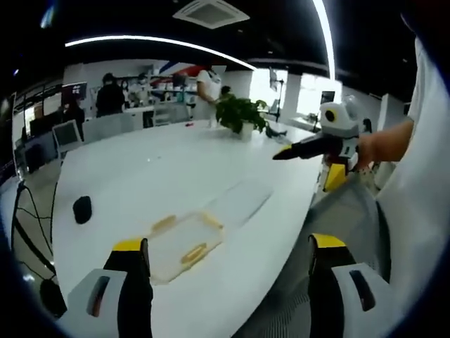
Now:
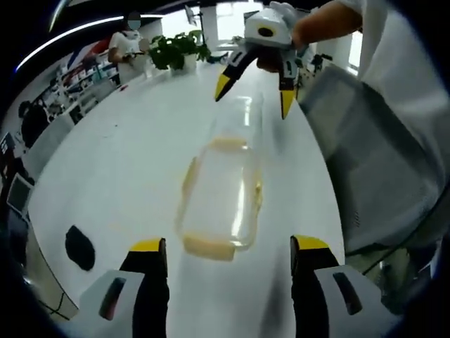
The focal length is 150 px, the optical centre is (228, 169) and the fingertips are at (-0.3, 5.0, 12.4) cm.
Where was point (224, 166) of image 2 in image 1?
[193, 233]
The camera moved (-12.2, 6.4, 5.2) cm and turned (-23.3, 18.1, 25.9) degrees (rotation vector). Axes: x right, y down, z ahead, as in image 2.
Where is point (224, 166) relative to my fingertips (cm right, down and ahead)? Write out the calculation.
Same point in image 1: (193, 233)
Lens distortion: small
With the camera's turn undone = (193, 233) rotated by (23.3, -18.1, -25.9) degrees = (165, 192)
Parallax in x = 165 − 224 = -59 px
Pixels from centre = 165 − 228 = -63 px
Depth = (focal length × move right − pixels from centre × move ahead) / parallax = (150 × (-12.2) − (-63) × 5.2) / (-59) = (-1830 − (-327.6)) / (-59) = -1502.4 / (-59) = 25.5 cm
Right of the camera = (x − centre x) × depth / focal length = (224 − 228) × 25.5 / 150 = -0.7 cm
Down from the camera = (y − centre y) × depth / focal length = (166 − 169) × 25.5 / 150 = -0.5 cm
Offset = (right, down, depth) − fingertips = (-0.7, -0.5, 25.5) − (-0.3, 5.0, 12.4) = (-0.4, -5.5, 13.1) cm
Between the fingers? no
